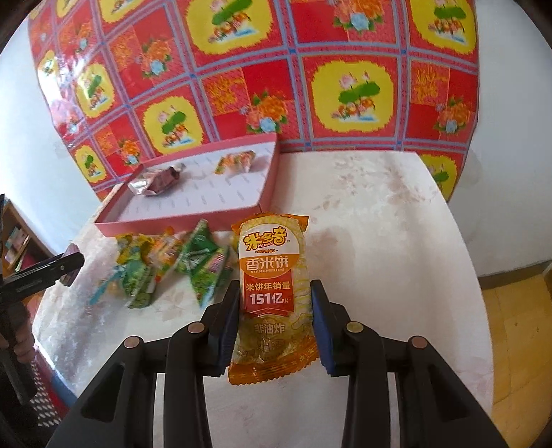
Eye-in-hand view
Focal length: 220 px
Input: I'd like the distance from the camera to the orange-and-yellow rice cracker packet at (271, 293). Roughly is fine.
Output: It's about 4 in away.
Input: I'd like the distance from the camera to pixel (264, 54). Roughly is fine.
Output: It's about 9 in away.
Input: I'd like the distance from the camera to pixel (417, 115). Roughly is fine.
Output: It's about 9 in away.
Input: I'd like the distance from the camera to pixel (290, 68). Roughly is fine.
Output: It's about 9 in away.
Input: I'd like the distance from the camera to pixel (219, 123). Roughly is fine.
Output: It's about 12 in away.
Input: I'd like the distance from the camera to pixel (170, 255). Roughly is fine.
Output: It's about 7 in away.
